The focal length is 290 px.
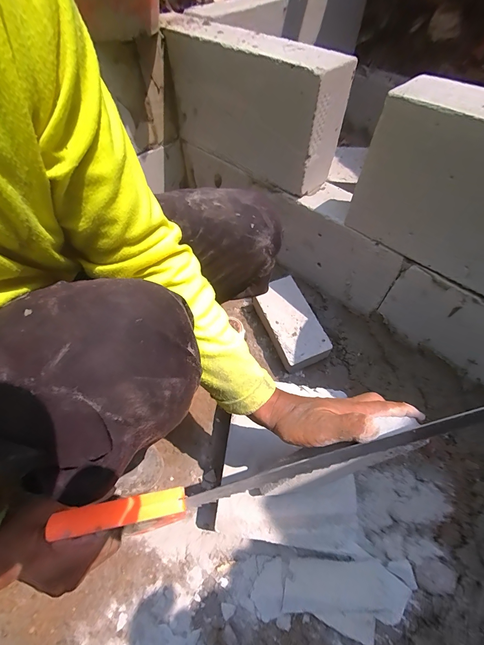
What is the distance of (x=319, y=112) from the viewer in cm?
46.3

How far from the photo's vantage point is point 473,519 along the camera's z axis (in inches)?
18.18

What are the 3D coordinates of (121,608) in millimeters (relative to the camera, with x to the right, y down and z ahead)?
(-171, 407, 411)

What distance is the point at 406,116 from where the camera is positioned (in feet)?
1.230

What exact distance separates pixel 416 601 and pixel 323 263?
1.872 feet

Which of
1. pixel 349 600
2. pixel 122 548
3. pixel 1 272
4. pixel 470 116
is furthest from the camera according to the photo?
pixel 122 548

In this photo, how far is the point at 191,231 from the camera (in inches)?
13.88

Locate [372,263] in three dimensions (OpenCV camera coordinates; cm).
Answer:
(24.2, -10.9, 53.7)

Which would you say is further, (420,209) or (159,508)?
(420,209)

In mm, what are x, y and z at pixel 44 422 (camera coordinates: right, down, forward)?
(-120, 61, 176)

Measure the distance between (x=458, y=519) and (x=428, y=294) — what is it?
371mm

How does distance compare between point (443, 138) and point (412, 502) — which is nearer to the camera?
point (443, 138)

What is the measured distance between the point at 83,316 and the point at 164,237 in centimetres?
13.4

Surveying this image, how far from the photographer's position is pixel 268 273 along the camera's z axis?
0.393 m

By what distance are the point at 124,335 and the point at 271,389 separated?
17.7cm

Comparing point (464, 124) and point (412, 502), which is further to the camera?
point (412, 502)

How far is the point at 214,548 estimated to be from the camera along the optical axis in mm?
456

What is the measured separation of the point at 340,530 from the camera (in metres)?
0.400

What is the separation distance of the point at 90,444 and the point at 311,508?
34.8cm

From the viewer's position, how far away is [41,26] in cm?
14.5

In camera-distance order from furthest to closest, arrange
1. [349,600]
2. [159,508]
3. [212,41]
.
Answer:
[212,41] → [349,600] → [159,508]

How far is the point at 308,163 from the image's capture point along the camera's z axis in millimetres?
522

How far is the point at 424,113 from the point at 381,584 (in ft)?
2.084
